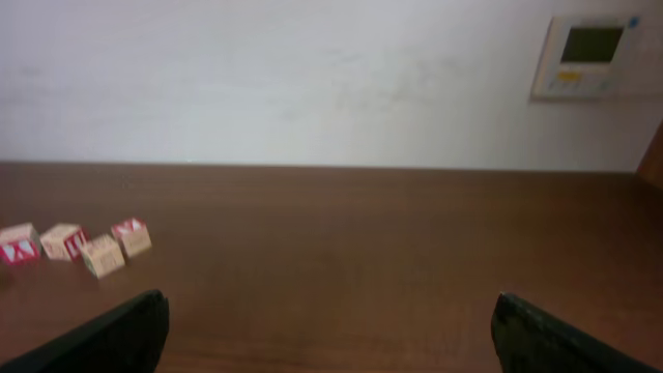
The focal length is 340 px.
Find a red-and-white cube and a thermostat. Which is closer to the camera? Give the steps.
Red-and-white cube: pixel (65, 238), depth: about 39.0 cm
Thermostat: pixel (591, 41), depth: about 52.1 cm
Compare the depths: 39.0 < 52.1
Closer: red-and-white cube
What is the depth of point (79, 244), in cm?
40.7
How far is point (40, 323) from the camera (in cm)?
31.8
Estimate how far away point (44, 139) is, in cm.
64.3
